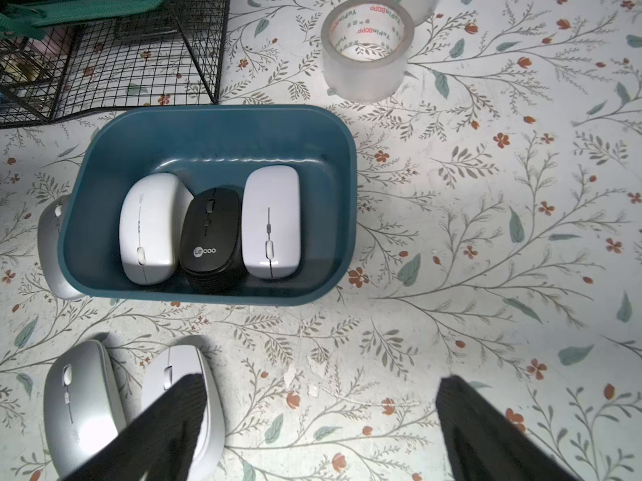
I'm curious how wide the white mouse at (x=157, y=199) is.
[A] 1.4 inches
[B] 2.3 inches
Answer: B
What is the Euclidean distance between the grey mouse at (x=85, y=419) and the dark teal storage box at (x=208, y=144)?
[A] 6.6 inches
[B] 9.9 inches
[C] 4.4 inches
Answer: B
